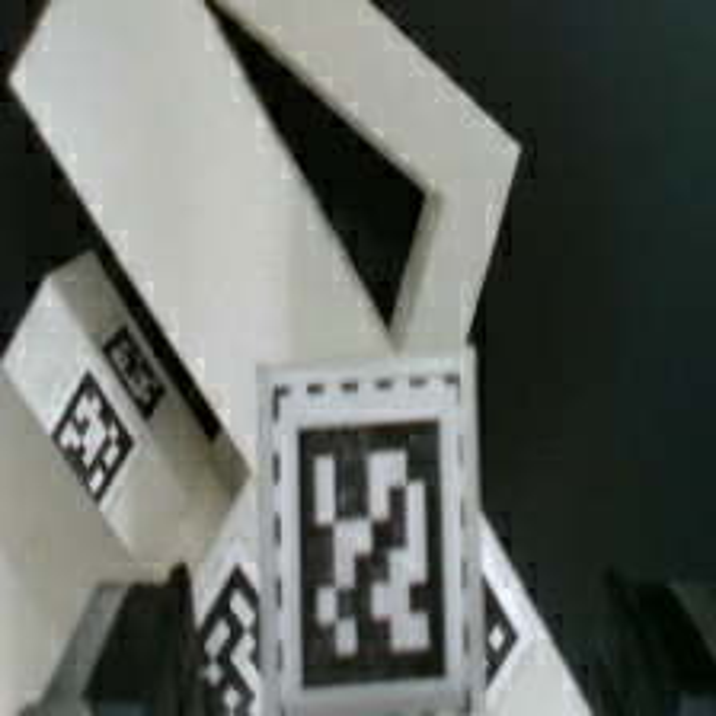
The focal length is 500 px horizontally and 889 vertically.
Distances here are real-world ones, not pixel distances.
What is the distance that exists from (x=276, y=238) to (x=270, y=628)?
47mm

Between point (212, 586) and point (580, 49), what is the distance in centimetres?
17.6

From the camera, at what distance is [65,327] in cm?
15.9

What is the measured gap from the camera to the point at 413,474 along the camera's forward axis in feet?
0.23

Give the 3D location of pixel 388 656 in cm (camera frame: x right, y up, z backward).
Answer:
(0.3, -2.3, -6.9)

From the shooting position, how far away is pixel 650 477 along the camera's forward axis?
21.9 cm

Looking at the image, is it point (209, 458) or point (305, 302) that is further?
point (209, 458)

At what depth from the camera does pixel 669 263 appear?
0.21 meters

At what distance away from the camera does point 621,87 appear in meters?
0.20

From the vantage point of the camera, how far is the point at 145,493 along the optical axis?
16.7 cm

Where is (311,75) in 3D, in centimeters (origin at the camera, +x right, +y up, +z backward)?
(-1.7, 5.0, -16.4)

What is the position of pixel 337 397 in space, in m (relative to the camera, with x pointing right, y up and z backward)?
(-0.004, -0.004, -0.069)

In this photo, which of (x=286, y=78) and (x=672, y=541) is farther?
(x=672, y=541)

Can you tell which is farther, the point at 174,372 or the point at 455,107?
the point at 174,372

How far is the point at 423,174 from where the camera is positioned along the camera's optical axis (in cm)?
17.0

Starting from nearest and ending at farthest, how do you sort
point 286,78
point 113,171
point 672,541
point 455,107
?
point 113,171 < point 455,107 < point 286,78 < point 672,541

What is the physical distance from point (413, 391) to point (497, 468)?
0.502 ft

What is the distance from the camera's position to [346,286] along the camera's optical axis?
103 mm

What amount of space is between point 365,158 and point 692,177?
13.4 centimetres

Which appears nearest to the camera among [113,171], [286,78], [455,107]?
[113,171]

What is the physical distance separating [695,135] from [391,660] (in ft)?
0.67

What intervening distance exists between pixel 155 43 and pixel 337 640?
7.0cm

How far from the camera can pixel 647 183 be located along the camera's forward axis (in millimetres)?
206
